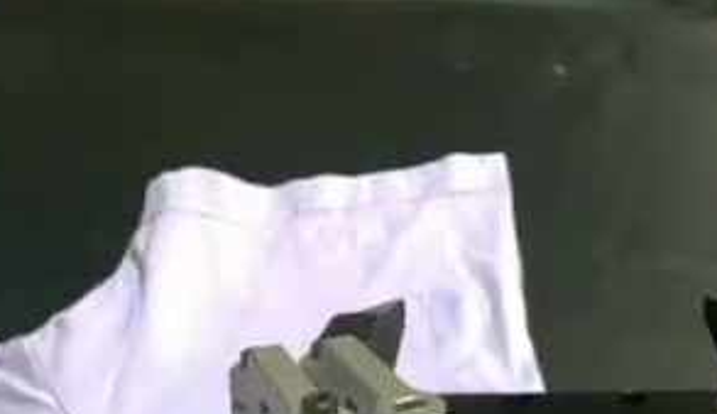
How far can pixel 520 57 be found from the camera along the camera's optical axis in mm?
382

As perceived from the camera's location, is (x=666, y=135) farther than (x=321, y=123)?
No

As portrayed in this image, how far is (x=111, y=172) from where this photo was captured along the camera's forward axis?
383mm

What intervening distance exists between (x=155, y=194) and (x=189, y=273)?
0.044 m

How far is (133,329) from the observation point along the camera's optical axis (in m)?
0.303

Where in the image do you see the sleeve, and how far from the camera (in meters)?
[321, 253], 0.313 meters

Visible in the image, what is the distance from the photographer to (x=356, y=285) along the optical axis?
0.981 ft

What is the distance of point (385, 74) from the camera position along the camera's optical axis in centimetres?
39.5

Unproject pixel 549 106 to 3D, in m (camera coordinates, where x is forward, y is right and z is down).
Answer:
(0.351, 0.085, -0.045)

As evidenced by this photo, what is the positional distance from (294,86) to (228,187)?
0.085 meters

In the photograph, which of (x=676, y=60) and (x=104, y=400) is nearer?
(x=104, y=400)

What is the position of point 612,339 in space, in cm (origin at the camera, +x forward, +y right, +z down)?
(25.9, 8.3, 4.4)

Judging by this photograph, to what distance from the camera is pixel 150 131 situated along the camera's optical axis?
0.400 metres

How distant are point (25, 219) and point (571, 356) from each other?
9.42 inches

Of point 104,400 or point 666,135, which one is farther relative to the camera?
point 666,135

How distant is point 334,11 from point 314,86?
7.0cm

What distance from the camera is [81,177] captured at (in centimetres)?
38.6

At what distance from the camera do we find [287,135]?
1.236 ft
